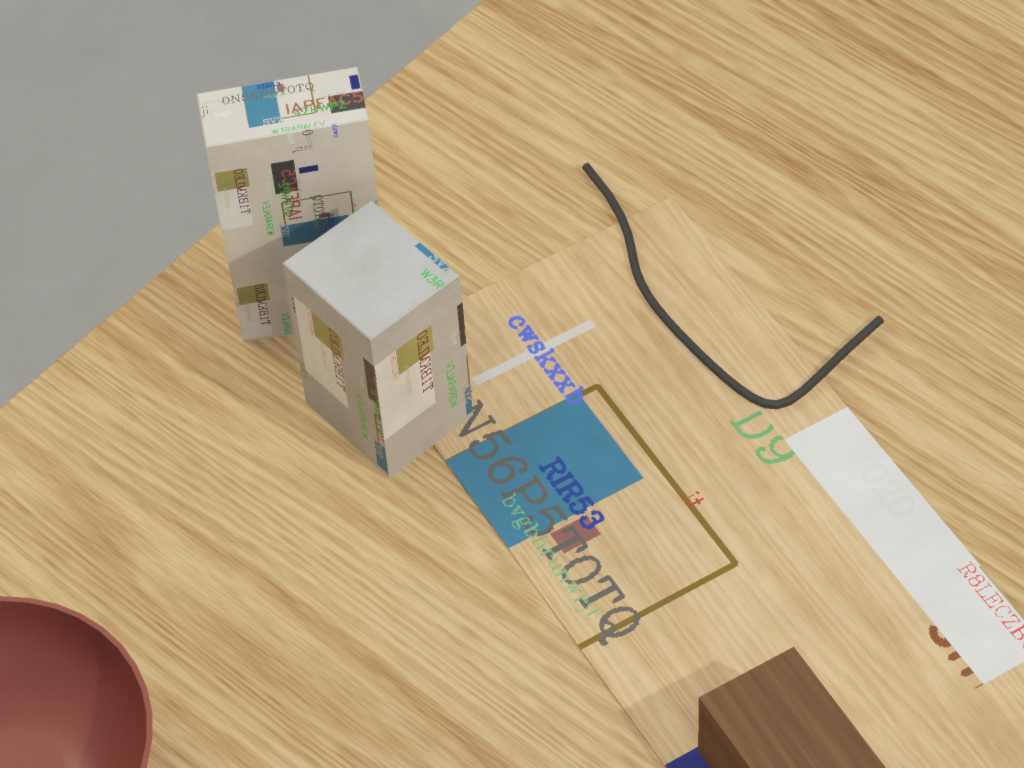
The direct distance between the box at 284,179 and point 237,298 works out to 10 centimetres.
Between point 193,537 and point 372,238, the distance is 20 centimetres.
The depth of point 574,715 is 154 centimetres.
